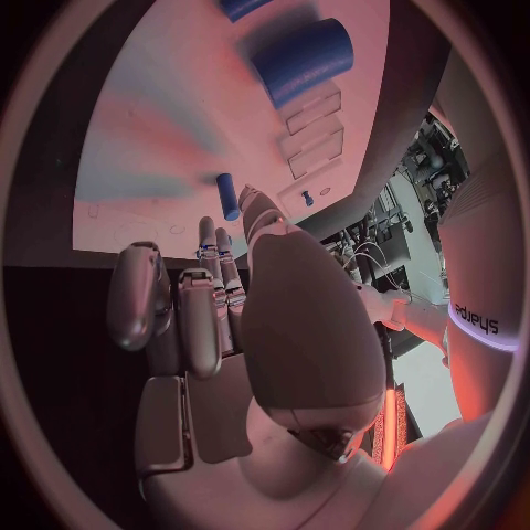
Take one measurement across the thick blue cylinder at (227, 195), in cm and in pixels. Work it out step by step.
Real size ~ 4.3 cm
Edges: (223, 173), (233, 220)
Apparent size = sqrt((233 - 223)**2 + (220 - 173)**2) = 48 px
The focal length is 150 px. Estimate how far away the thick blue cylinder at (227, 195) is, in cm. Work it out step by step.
Distance = focal length * real size / apparent size = 150 * 4.3 / 48 = 13.4 cm
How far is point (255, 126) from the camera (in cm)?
11.4
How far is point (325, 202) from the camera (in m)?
0.312
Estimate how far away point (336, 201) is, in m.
0.331
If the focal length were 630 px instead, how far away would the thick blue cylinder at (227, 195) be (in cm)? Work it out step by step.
Distance = focal length * real size / apparent size = 630 * 4.3 / 48 = 56.4 cm
